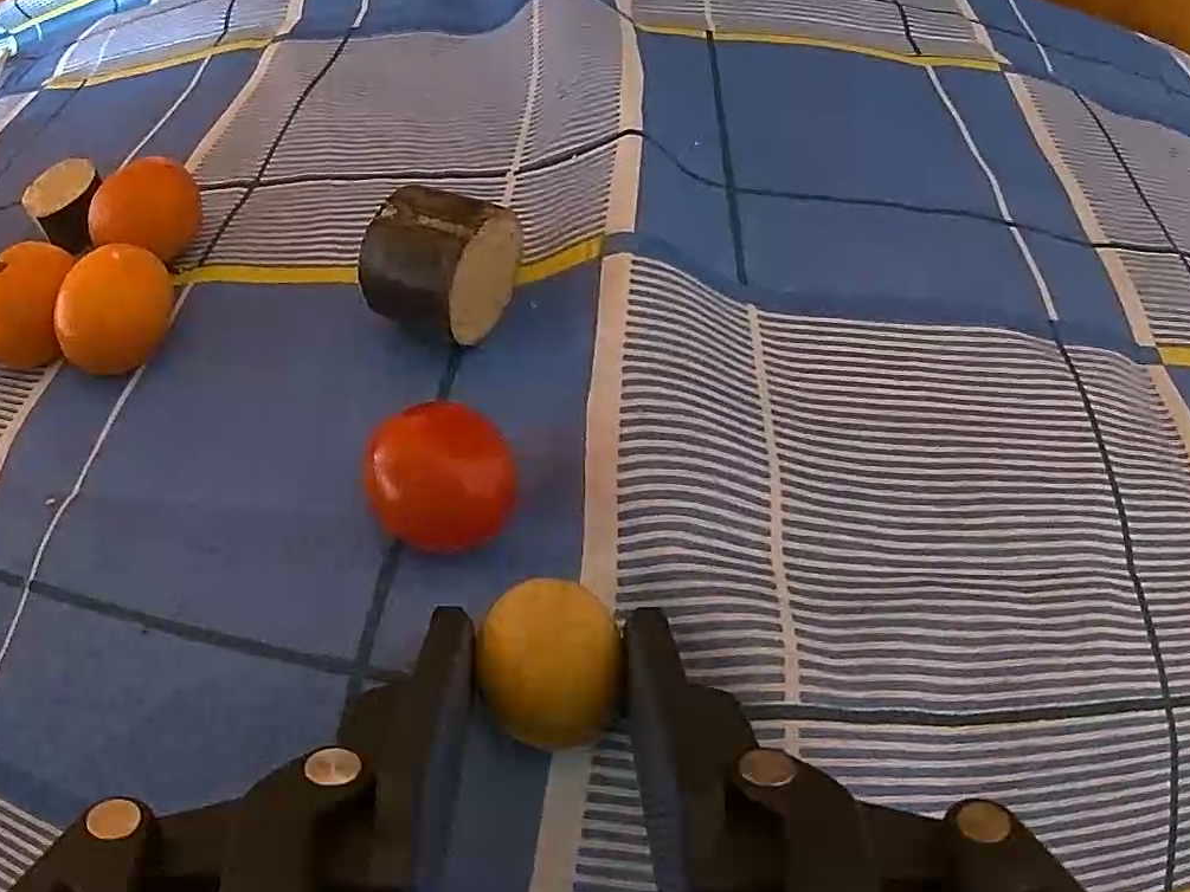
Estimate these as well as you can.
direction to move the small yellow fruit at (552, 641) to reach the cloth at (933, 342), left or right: right
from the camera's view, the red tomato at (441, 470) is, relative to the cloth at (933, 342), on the left.
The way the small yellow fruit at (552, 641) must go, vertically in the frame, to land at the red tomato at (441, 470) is up.
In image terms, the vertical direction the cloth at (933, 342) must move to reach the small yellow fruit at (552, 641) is down.
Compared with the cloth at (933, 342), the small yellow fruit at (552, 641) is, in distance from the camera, closer.
